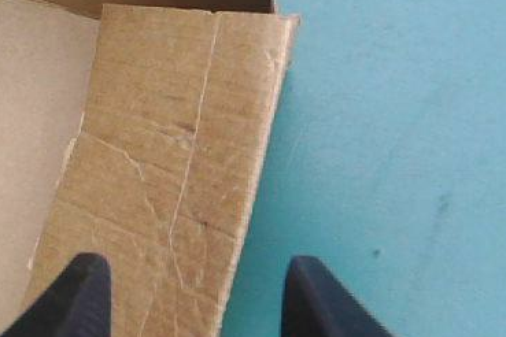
Q: Could you tell me how far to the left or right the box @ [2, 88] is from the fingers (centimetres)? Use a full sentence.
A: Compared with the fingertips, the box @ [2, 88] sits off to the side by 9.5 cm to the left.
Q: What's the remaining forward stroke to the box @ [2, 88] (centimetres)? Use a full sentence.
A: Only counting the approach direction, the box @ [2, 88] is forward of the fingertip plane by 22.1 cm.
